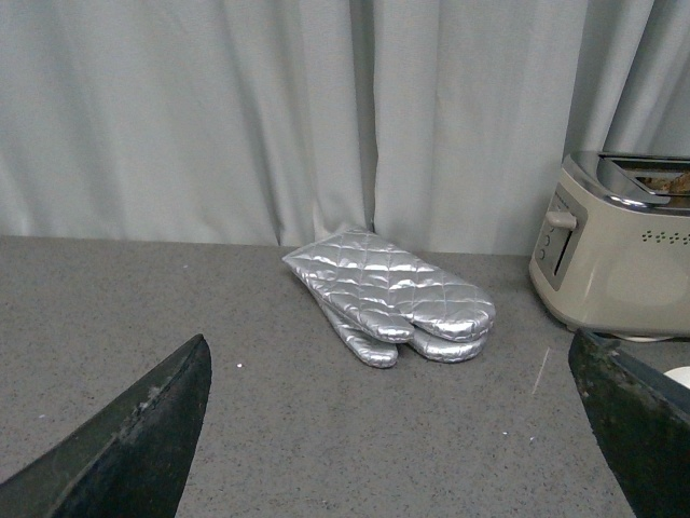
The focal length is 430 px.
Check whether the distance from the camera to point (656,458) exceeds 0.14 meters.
No
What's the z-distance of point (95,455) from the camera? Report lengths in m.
0.063 meters
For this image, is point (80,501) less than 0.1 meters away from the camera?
Yes
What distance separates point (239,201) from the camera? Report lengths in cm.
65.1 centimeters
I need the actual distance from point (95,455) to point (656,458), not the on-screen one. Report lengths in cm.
9.2 centimeters
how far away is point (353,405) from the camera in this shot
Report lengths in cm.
43.4 centimeters
